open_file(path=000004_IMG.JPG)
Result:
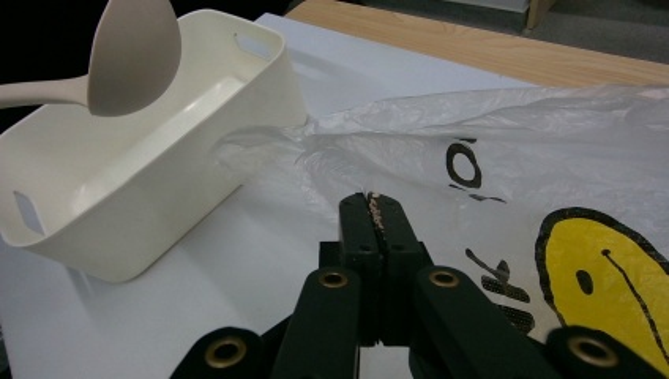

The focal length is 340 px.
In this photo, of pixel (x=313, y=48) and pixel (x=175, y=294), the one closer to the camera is pixel (x=175, y=294).
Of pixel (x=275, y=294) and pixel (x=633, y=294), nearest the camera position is pixel (x=633, y=294).
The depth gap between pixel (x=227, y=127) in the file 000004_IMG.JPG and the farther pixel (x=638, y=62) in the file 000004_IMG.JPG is 5.0 centimetres.
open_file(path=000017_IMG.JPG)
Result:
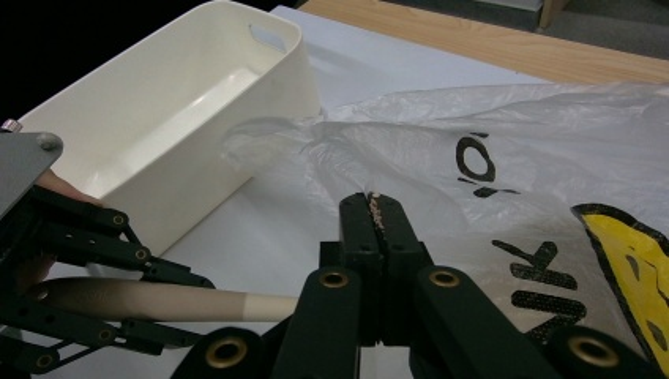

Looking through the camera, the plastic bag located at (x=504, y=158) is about 27.2 centimetres away.
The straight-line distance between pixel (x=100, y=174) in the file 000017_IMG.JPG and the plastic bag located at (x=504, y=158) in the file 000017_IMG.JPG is 43.6 centimetres.
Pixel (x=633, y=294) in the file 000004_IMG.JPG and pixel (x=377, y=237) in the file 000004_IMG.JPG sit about 19.7 centimetres from each other.
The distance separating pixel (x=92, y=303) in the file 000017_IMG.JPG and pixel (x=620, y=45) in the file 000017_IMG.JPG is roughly 154.4 centimetres.
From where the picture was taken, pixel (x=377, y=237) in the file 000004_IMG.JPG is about 8.7 centimetres away.
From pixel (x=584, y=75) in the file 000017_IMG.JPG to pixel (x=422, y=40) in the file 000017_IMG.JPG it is 19.0 centimetres.
